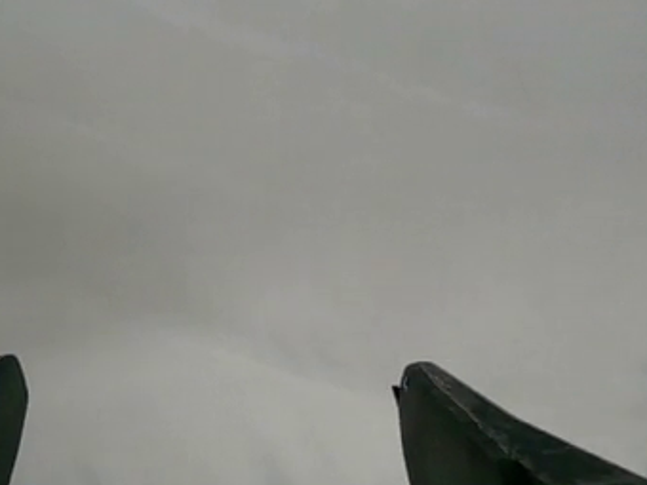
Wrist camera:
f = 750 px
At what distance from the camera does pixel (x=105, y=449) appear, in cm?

around 31.6 centimeters

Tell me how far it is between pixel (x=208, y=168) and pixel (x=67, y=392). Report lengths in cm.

around 11.1 centimeters

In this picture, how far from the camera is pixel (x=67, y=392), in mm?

around 300 millimeters

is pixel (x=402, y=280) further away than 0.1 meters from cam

yes

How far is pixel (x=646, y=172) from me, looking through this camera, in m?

around 0.353 meters

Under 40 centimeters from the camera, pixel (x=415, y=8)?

yes

